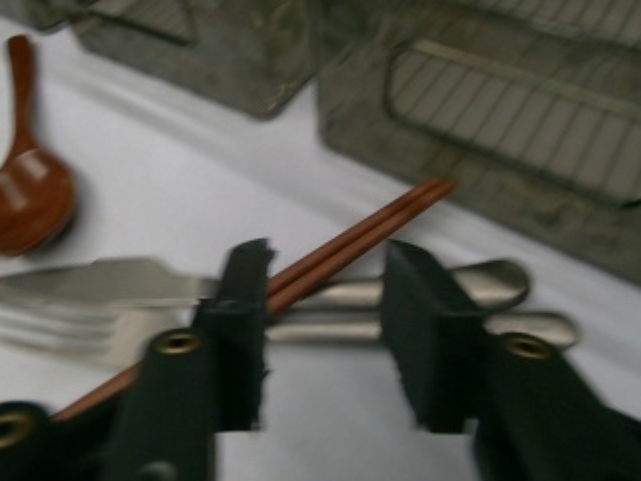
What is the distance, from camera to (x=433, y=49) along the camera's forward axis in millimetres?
131

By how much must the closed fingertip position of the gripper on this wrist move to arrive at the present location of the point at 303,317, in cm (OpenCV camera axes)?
(-0.5, 1.8, 3.7)

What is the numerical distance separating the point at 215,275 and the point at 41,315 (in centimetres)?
6.8

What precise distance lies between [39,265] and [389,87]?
154mm

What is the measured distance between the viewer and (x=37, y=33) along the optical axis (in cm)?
26.4

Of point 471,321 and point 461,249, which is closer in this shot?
point 471,321

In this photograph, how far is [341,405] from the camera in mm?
137

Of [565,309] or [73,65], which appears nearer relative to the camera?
[565,309]

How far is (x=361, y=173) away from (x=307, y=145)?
0.097ft

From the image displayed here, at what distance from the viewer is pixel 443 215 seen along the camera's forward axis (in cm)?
17.4

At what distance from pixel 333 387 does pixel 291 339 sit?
2.1 centimetres

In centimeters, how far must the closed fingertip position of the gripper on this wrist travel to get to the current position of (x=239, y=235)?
6.9

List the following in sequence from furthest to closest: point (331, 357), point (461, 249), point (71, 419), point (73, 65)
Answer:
point (73, 65) → point (461, 249) → point (331, 357) → point (71, 419)

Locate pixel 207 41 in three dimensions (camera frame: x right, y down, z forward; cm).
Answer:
(-4.9, -8.6, 18.3)

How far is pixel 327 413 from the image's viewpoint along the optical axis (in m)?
0.136

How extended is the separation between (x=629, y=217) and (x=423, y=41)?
0.080 meters

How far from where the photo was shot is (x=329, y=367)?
0.144 m

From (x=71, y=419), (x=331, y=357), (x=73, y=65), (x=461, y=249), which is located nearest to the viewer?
(x=71, y=419)

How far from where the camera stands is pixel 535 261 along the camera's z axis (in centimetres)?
16.1

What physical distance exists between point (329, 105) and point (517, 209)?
79 mm

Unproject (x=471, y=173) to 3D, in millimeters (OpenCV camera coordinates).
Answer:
(53, -24, 158)

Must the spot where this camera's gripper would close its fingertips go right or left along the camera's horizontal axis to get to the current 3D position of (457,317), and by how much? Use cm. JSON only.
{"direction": "right", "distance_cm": 2.3}

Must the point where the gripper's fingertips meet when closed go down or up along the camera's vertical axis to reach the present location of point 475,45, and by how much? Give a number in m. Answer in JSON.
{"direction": "up", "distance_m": 0.062}

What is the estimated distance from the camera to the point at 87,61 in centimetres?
24.3

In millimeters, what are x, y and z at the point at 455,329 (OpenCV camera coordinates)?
(22, 14, 72)

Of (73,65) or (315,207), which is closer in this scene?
(315,207)

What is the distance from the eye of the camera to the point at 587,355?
0.469ft
